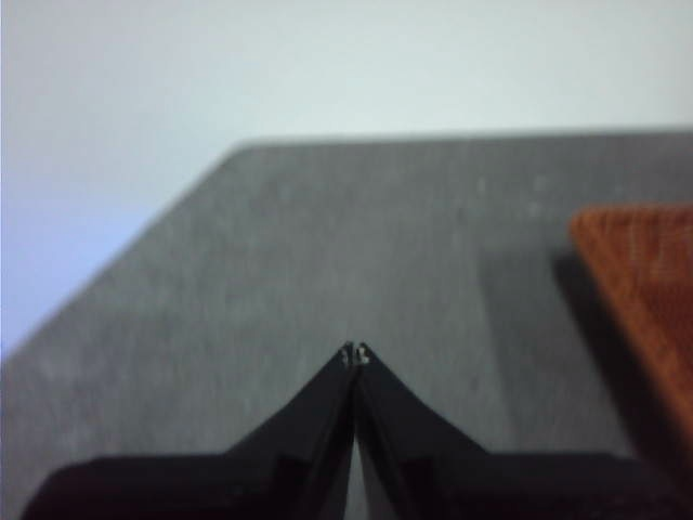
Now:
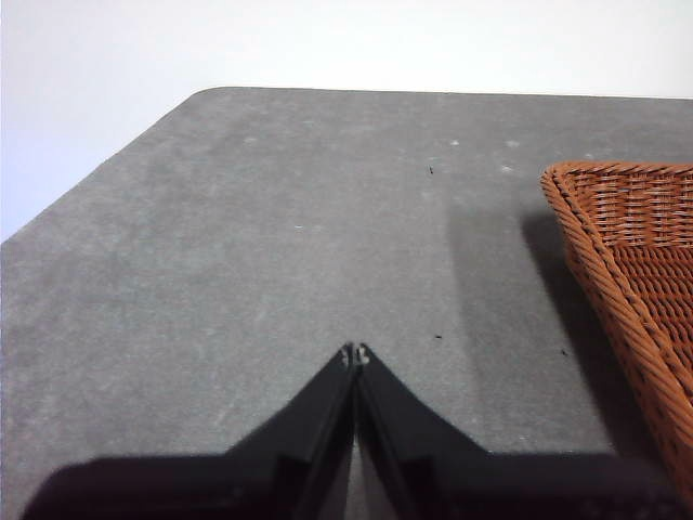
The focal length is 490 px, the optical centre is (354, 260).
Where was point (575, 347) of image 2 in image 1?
[613, 387]
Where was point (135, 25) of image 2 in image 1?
[177, 92]
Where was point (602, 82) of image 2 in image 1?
[626, 118]
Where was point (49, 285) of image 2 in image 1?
[107, 340]
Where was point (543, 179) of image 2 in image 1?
[571, 223]
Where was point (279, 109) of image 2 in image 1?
[311, 162]
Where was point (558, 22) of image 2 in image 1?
[576, 64]
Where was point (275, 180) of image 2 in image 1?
[310, 231]
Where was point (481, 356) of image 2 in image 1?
[518, 399]
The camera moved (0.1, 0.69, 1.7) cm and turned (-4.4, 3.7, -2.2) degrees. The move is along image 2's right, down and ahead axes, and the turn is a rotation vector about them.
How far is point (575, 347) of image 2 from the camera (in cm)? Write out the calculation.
Same point in image 1: (613, 387)
Lens distortion: small
Without the rotation = (613, 387) rotated by (4.4, -3.7, 2.2) degrees = (566, 353)
Disparity in x = 566 - 575 = -9 px, too small to triangulate
Depth by eye ≈ 29.4 cm
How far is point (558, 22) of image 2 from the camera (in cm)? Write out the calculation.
Same point in image 1: (576, 64)
Lens distortion: small
Without the rotation = (576, 64) rotated by (4.4, -3.7, 2.2) degrees = (554, 33)
Disparity in y = 33 - 22 = 11 px
Pixels from centre = 33 - 260 = -227 px
Depth = (focal length * move down - pixels from centre * move ahead) / disparity = (490 * 0.69 - (-227) * 1.7) / 11 = (338.1 - (-385.9)) / 11 = 724 / 11 = 65.8 cm
